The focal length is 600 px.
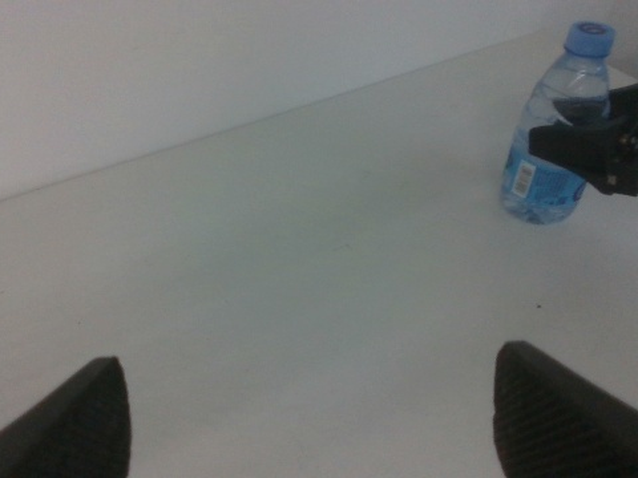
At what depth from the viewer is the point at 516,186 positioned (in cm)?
52.6

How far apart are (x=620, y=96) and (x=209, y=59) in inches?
14.51

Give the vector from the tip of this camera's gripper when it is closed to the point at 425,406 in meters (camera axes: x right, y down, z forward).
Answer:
(0.070, 0.079, 0.278)

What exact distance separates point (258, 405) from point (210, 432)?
0.035 m

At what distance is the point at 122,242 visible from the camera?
20.23 inches

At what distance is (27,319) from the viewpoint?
44.9 cm

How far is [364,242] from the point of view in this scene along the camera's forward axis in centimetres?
51.5

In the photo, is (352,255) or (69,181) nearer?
(352,255)

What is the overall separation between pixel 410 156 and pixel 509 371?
0.513 meters

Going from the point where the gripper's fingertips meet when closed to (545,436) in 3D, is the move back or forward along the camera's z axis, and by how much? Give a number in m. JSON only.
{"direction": "back", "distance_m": 0.019}

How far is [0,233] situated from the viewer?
52.1cm

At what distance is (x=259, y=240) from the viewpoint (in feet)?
1.694

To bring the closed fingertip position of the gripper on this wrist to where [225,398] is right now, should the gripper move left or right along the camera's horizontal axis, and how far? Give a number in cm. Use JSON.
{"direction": "left", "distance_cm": 6.2}

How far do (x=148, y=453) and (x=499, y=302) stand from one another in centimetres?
27.4

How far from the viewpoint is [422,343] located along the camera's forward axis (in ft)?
1.428

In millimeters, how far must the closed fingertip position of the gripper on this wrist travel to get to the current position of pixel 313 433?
278

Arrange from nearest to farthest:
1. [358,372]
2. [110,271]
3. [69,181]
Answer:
[358,372] → [110,271] → [69,181]

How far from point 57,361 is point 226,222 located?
18.3cm

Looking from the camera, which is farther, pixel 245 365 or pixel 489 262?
pixel 489 262

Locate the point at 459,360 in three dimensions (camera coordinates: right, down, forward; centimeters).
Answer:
(9.8, 8.5, 42.4)

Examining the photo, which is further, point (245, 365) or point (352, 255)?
point (352, 255)

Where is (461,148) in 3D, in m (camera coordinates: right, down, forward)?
(0.145, -0.093, 0.619)

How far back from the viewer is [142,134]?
0.606 m

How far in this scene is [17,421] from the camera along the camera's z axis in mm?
89

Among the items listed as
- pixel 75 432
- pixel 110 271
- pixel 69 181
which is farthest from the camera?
pixel 69 181

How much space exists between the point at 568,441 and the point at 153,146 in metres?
0.581

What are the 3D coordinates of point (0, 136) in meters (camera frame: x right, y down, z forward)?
(-0.283, -0.092, 0.529)
